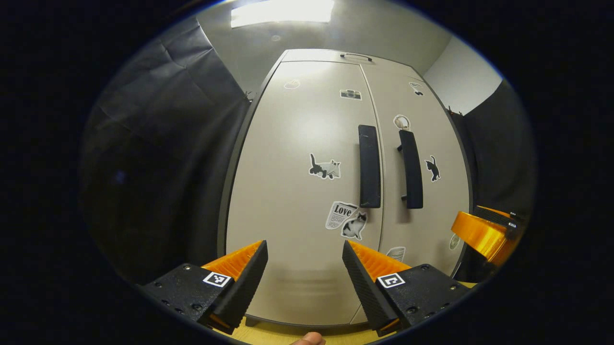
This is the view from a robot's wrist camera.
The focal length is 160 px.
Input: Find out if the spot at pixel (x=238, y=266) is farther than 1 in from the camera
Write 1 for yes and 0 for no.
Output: 1
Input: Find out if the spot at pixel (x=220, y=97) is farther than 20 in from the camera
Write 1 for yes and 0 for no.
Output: 1
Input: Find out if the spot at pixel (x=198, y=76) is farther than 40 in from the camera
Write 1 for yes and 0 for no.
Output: 0
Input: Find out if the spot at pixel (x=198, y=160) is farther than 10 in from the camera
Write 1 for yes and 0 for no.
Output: 1
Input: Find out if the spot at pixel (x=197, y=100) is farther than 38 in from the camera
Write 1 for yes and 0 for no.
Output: 0
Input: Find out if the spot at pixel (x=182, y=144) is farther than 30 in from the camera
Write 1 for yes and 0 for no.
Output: 0
